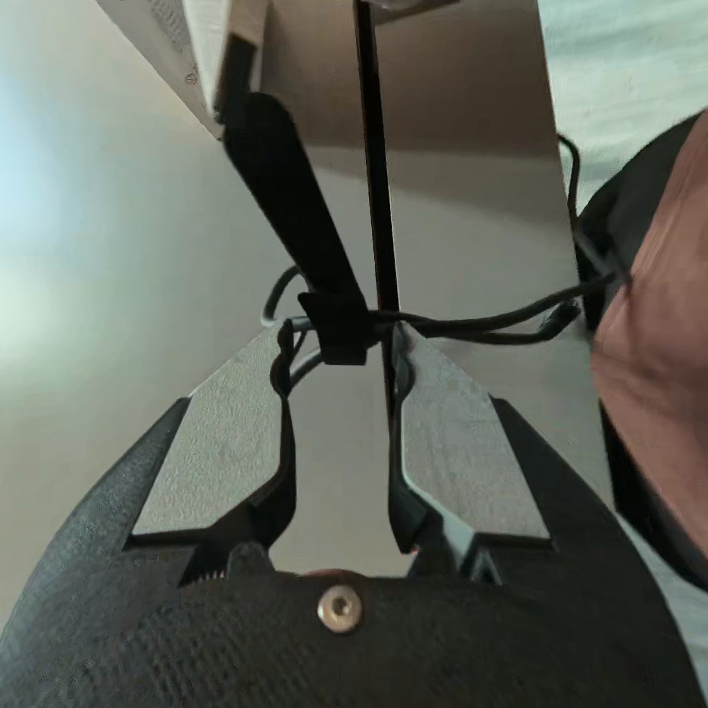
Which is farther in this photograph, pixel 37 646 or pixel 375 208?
pixel 375 208

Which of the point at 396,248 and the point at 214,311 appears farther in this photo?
the point at 214,311

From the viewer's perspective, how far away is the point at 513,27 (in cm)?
35.6

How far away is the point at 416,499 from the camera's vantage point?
6.9 centimetres

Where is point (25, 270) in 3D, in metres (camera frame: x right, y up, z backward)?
(-0.419, 0.107, -0.449)

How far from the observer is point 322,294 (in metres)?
0.12

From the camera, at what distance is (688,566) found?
29.0 centimetres

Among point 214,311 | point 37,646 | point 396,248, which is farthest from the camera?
point 214,311

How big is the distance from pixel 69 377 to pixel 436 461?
0.49m

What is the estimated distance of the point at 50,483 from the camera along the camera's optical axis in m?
0.41

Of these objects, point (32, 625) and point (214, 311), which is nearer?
point (32, 625)

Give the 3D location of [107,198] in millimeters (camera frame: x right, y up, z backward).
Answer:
(-301, 191, -434)

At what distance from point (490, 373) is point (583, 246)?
0.14m

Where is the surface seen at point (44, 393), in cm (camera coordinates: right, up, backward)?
(-37.4, -4.7, -42.4)

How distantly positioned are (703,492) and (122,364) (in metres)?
0.51

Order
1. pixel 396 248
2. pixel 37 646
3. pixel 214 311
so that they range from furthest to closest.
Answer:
pixel 214 311
pixel 396 248
pixel 37 646

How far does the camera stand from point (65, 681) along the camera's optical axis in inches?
1.67

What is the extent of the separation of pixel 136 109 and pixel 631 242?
54.8 centimetres

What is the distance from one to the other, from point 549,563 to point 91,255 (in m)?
0.53

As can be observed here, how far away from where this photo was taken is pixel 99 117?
448 mm

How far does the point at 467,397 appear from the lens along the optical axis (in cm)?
9.4

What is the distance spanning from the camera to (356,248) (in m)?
0.37

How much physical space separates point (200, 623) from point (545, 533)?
0.185 feet
